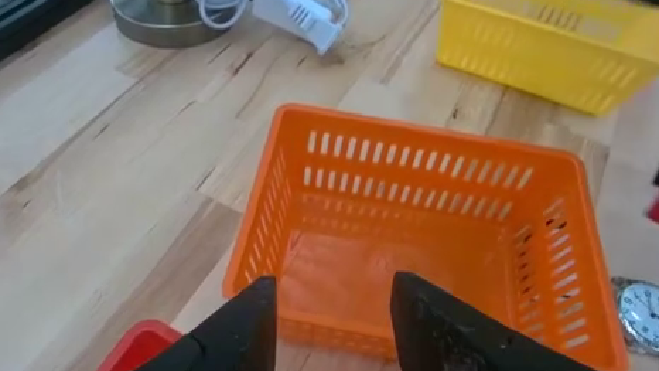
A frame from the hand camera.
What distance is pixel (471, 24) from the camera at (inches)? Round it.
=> Around 13 in
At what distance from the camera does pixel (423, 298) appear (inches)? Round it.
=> Around 4 in
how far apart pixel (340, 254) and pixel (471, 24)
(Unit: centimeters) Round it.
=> Around 19 cm
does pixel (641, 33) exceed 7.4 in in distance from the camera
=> Yep
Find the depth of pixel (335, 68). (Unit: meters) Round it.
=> Around 0.35 m
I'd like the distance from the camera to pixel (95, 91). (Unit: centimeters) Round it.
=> Around 31 cm
